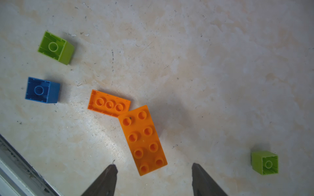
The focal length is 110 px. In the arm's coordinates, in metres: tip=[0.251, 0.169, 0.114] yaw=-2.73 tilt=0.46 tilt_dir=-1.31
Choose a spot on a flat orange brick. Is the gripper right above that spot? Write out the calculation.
Flat orange brick: at (109, 103)
Where the gripper would land: (153, 153)
Error right in the picture ≈ -0.071 m
Error up in the picture ≈ 0.051 m
Picture right, in the arm's axes = (cos(yaw), sin(yaw)) = (cos(-2.73), sin(-2.73)) = (-0.916, -0.400)
Picture up, in the arm's axes = (-sin(yaw), cos(yaw)) = (0.400, -0.916)
Move = error right * picture right + error up * picture up = -0.071 * (-0.916, -0.400) + 0.051 * (0.400, -0.916) = (0.085, -0.018) m
Target = tip + move = (0.251, 0.169) + (0.085, -0.018) = (0.336, 0.151) m
Length of the move = sqrt(0.085^2 + (-0.018)^2) = 0.087 m
Lined up (within 0.02 m)? 0.087 >= 0.02, so no
